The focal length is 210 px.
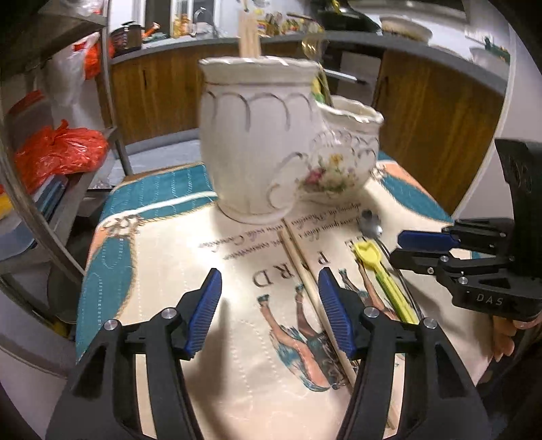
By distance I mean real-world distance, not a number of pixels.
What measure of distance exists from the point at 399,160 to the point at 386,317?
2.083ft

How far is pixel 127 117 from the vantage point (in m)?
1.099

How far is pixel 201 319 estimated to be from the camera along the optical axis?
0.078 metres

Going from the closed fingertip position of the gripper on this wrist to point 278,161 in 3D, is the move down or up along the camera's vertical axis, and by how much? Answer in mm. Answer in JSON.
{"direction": "up", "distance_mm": 74}

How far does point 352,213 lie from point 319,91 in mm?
131

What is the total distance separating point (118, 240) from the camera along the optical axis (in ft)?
0.509

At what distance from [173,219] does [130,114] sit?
58.55 inches

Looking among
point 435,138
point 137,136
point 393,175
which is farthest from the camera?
point 137,136

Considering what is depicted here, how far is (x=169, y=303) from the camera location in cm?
12.5

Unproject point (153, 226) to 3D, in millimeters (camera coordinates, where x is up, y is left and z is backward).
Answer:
(-4, 105, -172)

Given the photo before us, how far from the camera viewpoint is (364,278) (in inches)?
5.90

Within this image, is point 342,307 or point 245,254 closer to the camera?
point 342,307

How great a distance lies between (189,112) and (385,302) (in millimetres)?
1587

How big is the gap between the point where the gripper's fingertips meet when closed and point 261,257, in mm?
31

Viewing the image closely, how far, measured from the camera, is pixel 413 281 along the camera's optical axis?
0.482 feet

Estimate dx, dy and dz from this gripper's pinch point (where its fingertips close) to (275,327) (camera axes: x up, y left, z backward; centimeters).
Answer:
(-3.3, -0.5, 0.9)

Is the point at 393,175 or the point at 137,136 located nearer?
the point at 393,175

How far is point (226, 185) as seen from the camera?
0.153 meters

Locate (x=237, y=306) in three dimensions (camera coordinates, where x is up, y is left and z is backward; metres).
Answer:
(-0.056, 0.020, -0.130)

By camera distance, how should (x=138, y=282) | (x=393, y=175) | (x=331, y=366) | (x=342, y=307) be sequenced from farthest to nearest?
(x=393, y=175) > (x=138, y=282) > (x=331, y=366) > (x=342, y=307)

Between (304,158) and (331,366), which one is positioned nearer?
(331,366)

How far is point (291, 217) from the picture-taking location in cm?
19.4

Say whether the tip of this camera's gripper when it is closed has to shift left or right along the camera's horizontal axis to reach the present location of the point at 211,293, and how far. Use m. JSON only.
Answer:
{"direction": "left", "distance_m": 0.028}

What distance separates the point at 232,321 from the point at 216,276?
0.038 m

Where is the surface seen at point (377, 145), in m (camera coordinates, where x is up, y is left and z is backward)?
(0.071, -0.101, -0.166)

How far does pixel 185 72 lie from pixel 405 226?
151.8 centimetres

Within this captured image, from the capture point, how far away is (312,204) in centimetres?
20.8
